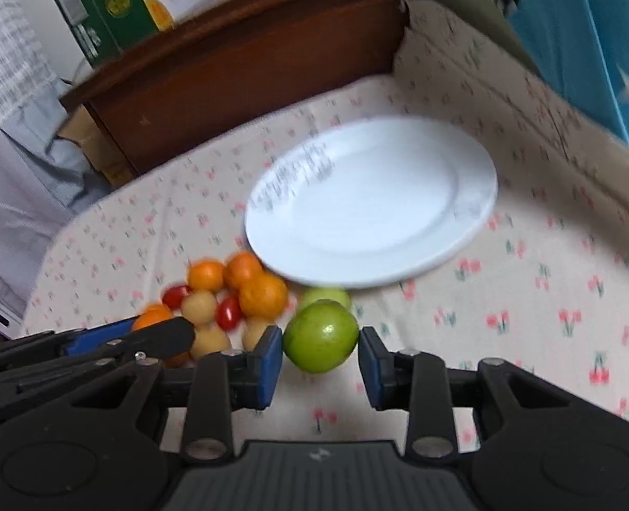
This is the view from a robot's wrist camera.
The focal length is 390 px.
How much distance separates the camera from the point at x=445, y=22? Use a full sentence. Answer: The point at x=445, y=22 lies at roughly 12.1 in from the camera.
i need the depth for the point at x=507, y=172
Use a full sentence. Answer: The distance between the lens and the point at x=507, y=172 is 10.9 in.
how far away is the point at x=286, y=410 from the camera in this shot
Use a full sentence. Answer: The point at x=286, y=410 is at a depth of 8.5 in.
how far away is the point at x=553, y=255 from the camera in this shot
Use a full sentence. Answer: The range from the camera to the point at x=553, y=255 is 8.4 in.
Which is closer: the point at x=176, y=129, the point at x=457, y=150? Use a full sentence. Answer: Of the point at x=176, y=129 and the point at x=457, y=150, the shallower in depth is the point at x=457, y=150.
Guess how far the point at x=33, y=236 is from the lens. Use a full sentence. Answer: Along the camera's viewing axis, the point at x=33, y=236 is 24.1 in out.
